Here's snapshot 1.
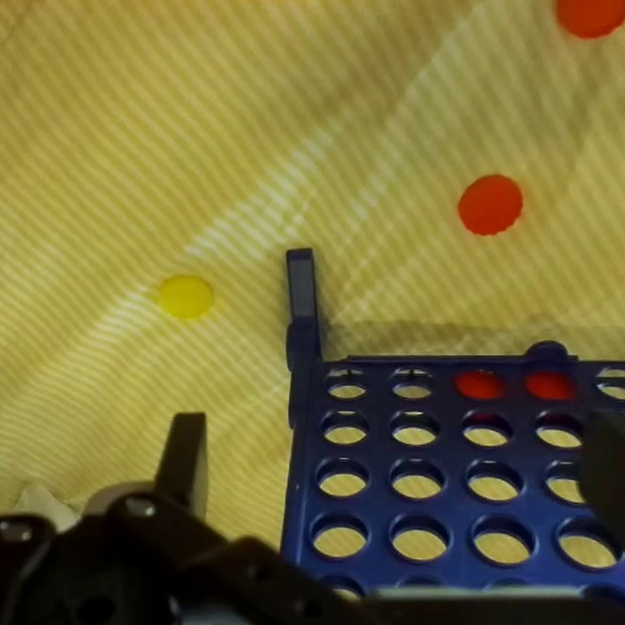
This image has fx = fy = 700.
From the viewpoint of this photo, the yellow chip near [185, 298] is forty-one centimetres away.
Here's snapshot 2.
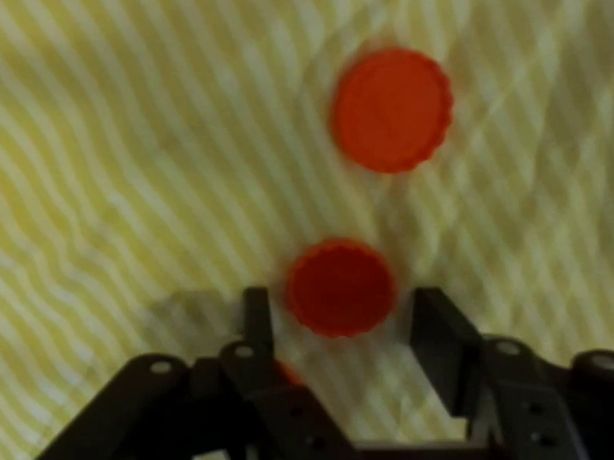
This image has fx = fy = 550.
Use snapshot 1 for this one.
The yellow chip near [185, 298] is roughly three centimetres across.
